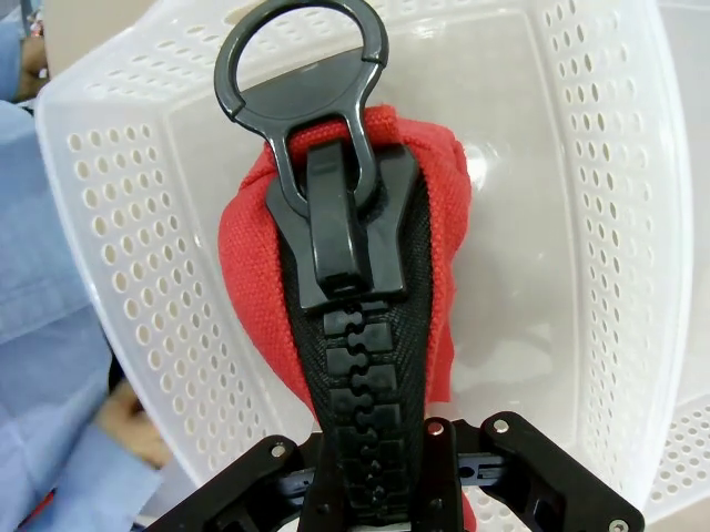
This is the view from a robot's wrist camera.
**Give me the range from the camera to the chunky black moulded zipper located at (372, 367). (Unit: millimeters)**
Roughly 73 millimeters.

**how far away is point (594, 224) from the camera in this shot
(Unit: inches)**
6.3 inches from the camera.

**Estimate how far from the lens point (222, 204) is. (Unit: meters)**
Depth: 0.186 meters.

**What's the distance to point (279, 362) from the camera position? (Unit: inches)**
Roughly 3.6 inches.

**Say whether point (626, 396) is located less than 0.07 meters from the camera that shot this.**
no

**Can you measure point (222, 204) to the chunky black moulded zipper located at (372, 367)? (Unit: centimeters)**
I'd say 14.1 centimeters.

